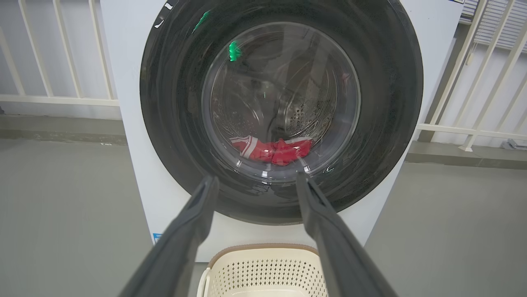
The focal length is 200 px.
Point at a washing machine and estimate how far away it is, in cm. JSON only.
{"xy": [273, 89], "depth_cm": 41.2}
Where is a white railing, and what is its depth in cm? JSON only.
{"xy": [85, 101], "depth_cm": 98.8}
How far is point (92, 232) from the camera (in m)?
0.611
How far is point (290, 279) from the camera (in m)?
0.517
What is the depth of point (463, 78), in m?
1.097
